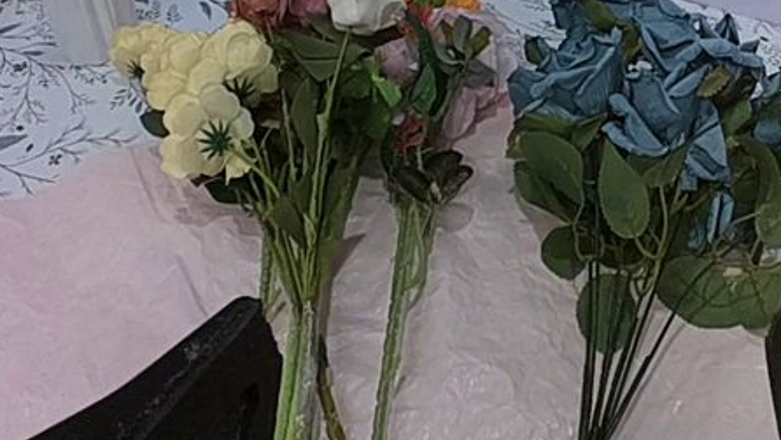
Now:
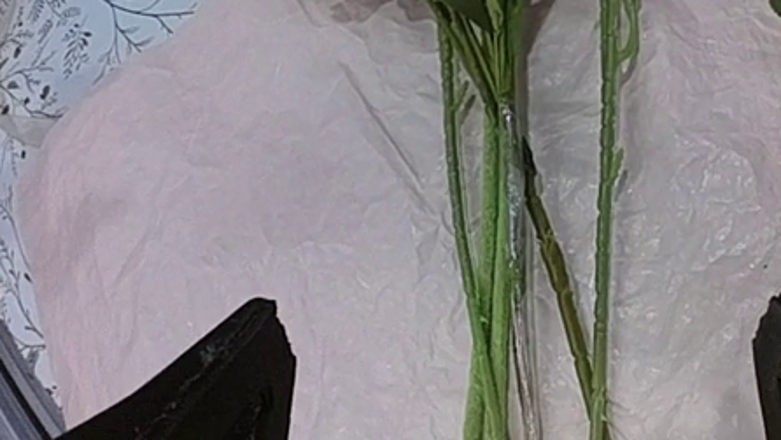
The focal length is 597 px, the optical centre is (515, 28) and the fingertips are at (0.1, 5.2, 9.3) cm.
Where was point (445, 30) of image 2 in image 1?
[269, 245]
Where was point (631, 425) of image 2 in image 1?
out of view
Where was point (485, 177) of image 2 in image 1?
[286, 365]
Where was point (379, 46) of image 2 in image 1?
[212, 248]
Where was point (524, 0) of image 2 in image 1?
[337, 234]
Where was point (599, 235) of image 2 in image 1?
[376, 420]
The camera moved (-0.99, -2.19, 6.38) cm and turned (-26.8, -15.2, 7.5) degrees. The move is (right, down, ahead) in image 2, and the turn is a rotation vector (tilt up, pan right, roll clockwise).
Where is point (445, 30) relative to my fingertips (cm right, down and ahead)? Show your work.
In image 1: (269, 245)
Lens distortion: too large to triangulate
Estimated depth ≈ 26.8 cm
Right of the camera = (x − centre x) × depth ÷ focal length = (445 − 515) × 26.8 ÷ 597 = -3.1 cm
Down from the camera = (y − centre y) × depth ÷ focal length = (30 − 28) × 26.8 ÷ 597 = 0.1 cm
Offset = (right, down, depth) − fingertips = (-3.1, 0.1, 26.8) − (0.1, 5.2, 9.3) = (-3.2, -5.1, 17.5) cm
Between the fingers? no
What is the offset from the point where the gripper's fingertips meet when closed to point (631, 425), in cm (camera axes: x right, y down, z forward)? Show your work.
In image 1: out of view, so can't triangulate
Estimated depth ≈ 18.0 cm
Right of the camera ≈ 4.2 cm
Down from the camera ≈ 14.3 cm
Offset = (right, down, depth) − fingertips = (4.2, 14.3, 18.0) − (0.1, 5.2, 9.3) = (4.1, 9.1, 8.7) cm
Between the fingers? no
